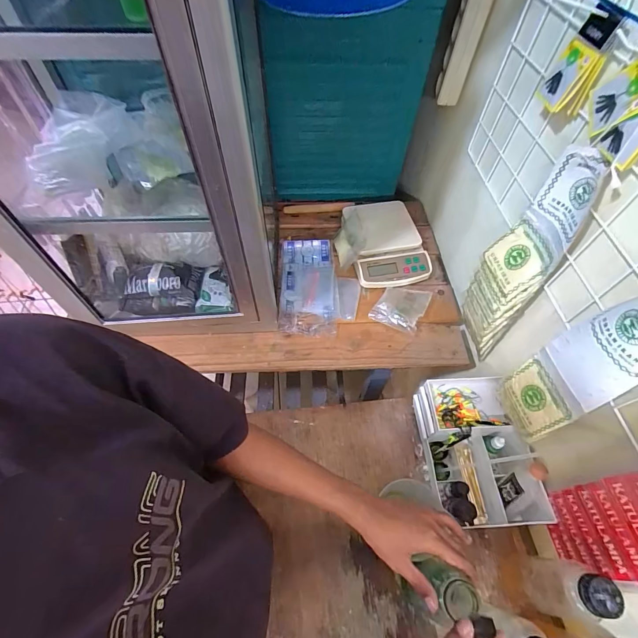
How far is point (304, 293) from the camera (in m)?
0.711
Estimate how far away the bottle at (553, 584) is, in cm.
46.4
